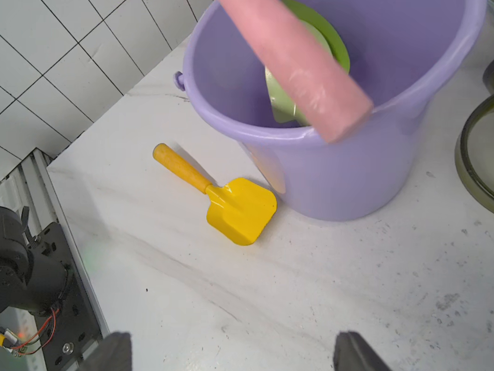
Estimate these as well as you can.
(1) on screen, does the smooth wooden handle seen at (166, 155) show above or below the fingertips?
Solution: above
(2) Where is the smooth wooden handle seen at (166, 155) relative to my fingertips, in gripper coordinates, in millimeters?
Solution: 95 millimeters to the left, 91 millimeters down, 333 millimeters forward
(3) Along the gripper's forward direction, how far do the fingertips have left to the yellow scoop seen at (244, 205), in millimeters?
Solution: 258 millimeters
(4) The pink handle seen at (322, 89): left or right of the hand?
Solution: right
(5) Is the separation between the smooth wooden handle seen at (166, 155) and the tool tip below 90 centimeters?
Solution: yes
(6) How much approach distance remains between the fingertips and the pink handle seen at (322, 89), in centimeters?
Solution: 9.7 centimeters
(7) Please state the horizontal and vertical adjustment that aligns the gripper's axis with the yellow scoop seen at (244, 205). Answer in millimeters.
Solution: 11 millimeters to the right, 117 millimeters down
